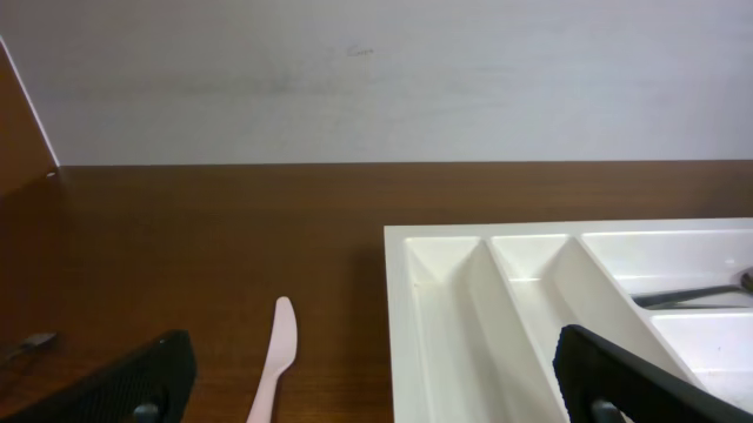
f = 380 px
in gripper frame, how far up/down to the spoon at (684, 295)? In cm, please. The up/down move of the end effector in its own frame that lines it up with the spoon at (684, 295) is 15.0 centimeters down.
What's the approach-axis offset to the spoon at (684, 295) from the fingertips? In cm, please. Roughly 21.0 centimeters ahead of the tips.
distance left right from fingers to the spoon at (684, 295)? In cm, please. 28.3 centimeters right to line up with the spoon at (684, 295).
